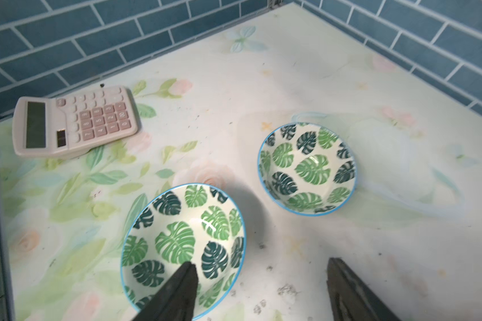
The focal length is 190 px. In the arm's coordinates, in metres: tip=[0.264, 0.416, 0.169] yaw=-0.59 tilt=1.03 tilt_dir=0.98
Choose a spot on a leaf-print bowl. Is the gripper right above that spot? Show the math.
Leaf-print bowl: at (188, 226)
Going straight down, the gripper lands at: (255, 278)
Error right in the image ≈ -0.087 m
Error up in the image ≈ 0.053 m
Image right, in the arm's axes = (cos(yaw), sin(yaw)) = (cos(-0.59), sin(-0.59)) = (0.831, -0.556)
Image up, in the arm's axes = (-sin(yaw), cos(yaw)) = (0.556, 0.831)
Move = error right × image right + error up × image up = -0.087 × (0.831, -0.556) + 0.053 × (0.556, 0.831) = (-0.043, 0.092) m
Target = tip + move = (0.264, 0.416) + (-0.043, 0.092) = (0.221, 0.508) m
Length of the move = √((-0.043)² + 0.092²) = 0.102 m
Lined up (within 0.02 m)? 0.102 ≥ 0.02, so no
